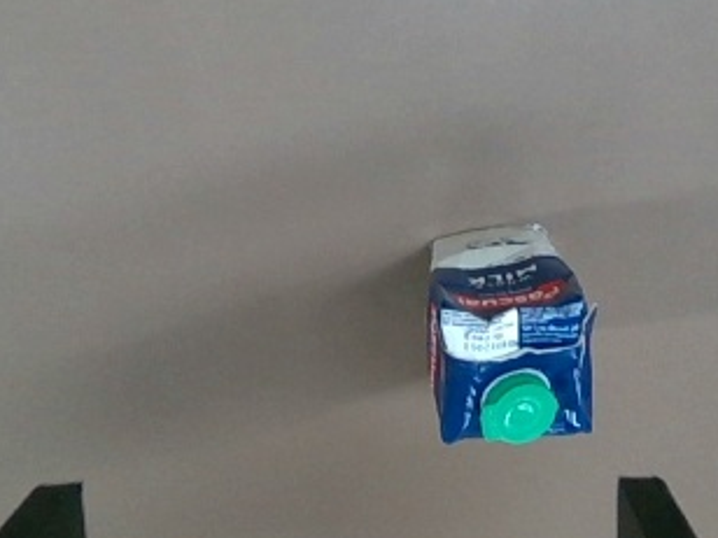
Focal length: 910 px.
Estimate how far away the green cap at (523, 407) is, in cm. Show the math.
True span: about 3.5 cm
Opposite edges: (481, 407), (558, 407)
Span in the image = 558 - 481 = 77 px
Depth = focal length * true span / span in the image = 910 * 3.5 / 77 = 41.4 cm
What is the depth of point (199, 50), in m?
0.580
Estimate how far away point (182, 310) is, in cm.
61.0
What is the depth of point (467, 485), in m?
0.623
